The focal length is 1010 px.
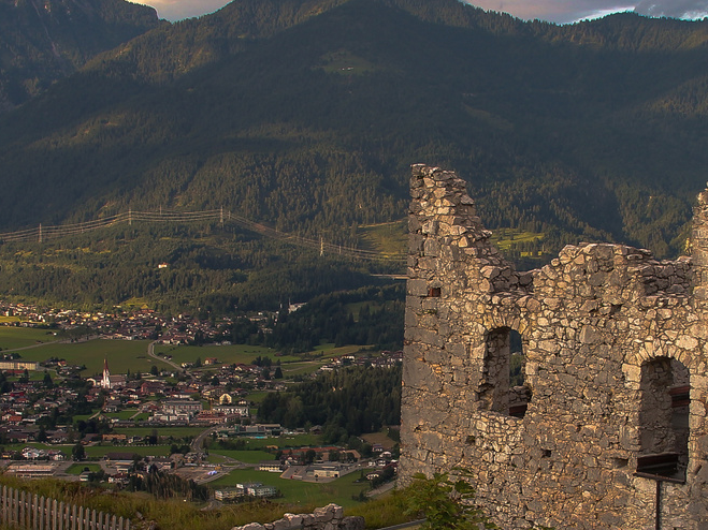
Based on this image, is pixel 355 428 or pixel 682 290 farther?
pixel 355 428

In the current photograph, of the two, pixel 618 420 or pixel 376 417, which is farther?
pixel 376 417

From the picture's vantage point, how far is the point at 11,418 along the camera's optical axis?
49.6 meters

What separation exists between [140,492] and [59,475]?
3661mm

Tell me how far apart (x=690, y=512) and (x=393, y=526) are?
4957 mm

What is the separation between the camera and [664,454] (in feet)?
47.1

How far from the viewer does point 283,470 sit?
3618 centimetres

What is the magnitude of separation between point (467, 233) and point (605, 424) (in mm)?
4051

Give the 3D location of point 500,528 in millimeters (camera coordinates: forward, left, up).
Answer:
(15952, -2383, -4293)

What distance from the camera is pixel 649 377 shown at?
14233mm

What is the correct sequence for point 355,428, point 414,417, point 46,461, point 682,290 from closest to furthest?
point 682,290 < point 414,417 < point 46,461 < point 355,428

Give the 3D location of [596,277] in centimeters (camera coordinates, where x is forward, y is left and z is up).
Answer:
(1459, -358, -20)

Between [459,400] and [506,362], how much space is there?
1018 mm

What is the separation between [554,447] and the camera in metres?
15.1

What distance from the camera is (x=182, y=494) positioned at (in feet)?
67.3

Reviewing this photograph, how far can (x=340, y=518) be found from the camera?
50.6ft

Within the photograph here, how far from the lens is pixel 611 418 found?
14.3m

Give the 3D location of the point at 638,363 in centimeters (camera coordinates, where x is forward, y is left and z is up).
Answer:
(1400, -405, -141)

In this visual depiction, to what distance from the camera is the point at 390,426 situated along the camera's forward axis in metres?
50.8

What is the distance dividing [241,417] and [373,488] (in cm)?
2496

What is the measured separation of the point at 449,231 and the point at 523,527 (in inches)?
196

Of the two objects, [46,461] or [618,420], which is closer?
[618,420]

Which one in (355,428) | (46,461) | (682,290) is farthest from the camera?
(355,428)
